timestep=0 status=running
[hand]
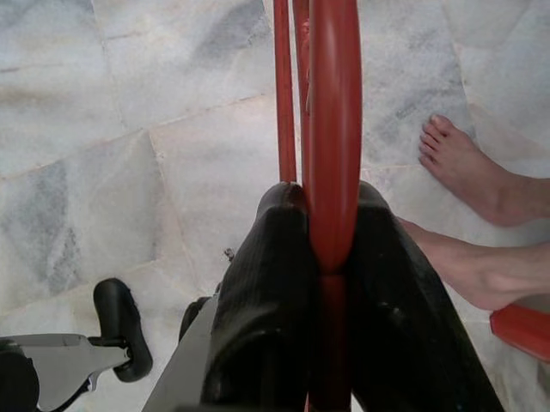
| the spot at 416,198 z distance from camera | 64.9 centimetres. |
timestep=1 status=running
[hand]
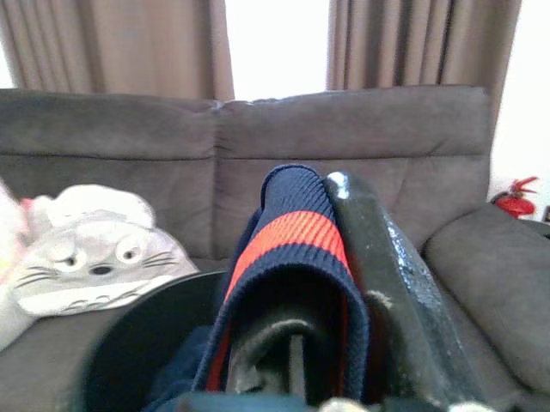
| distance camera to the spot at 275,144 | 103.0 centimetres. |
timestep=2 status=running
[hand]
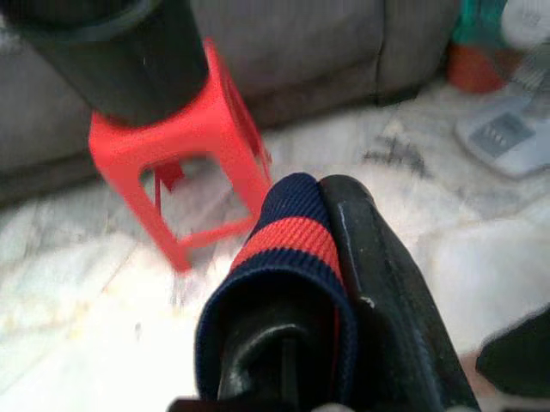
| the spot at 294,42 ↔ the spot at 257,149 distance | 27.1 centimetres. |
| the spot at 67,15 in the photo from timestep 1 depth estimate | 125.0 centimetres. |
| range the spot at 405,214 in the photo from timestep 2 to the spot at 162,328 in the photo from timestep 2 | 68.8 centimetres. |
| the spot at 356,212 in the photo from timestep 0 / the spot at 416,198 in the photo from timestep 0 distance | 63.5 centimetres. |
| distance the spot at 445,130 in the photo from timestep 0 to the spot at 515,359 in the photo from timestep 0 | 45.6 centimetres. |
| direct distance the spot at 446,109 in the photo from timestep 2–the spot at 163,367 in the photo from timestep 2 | 106.0 centimetres. |
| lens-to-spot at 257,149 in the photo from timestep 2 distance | 88.5 centimetres. |
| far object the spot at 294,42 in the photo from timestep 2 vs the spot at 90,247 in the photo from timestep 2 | The spot at 90,247 in the photo from timestep 2. |
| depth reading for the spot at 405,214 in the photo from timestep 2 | 90.7 centimetres. |
